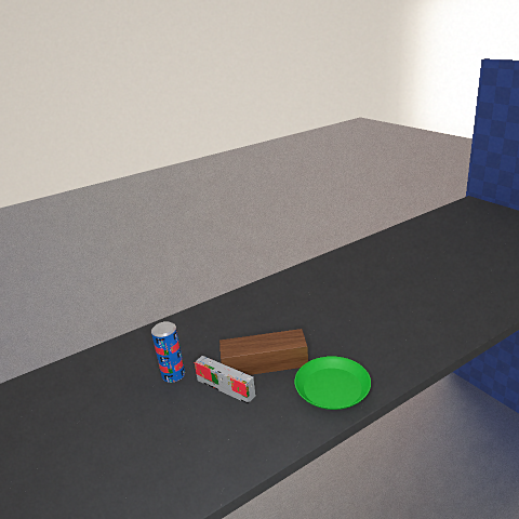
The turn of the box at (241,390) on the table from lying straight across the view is 36°.
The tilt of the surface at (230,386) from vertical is 0°.
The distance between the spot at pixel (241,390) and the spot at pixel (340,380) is 21.4 cm.
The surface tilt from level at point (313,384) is 0°.
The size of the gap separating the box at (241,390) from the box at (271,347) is 0.8 cm.
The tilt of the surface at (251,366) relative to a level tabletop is 90°.
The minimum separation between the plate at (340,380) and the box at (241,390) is 8.5 cm.
